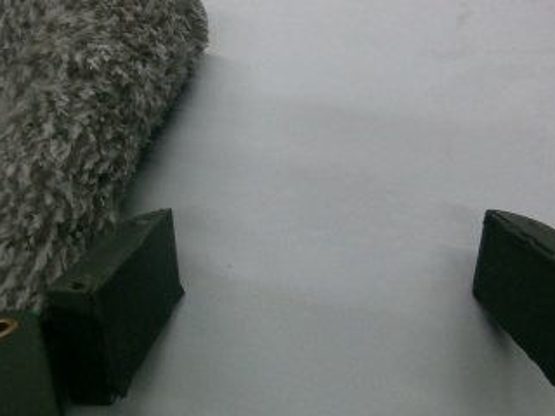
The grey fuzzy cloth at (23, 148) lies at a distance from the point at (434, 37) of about 14.7 cm.
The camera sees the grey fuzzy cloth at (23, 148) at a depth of 8.3 cm.
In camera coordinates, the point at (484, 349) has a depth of 9.6 cm.
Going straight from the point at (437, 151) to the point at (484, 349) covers 6.3 cm.
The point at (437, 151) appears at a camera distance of 12.4 cm.
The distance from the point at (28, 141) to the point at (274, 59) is 9.4 cm.
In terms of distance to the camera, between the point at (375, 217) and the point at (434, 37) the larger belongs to the point at (434, 37).
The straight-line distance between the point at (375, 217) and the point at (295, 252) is 2.7 cm.
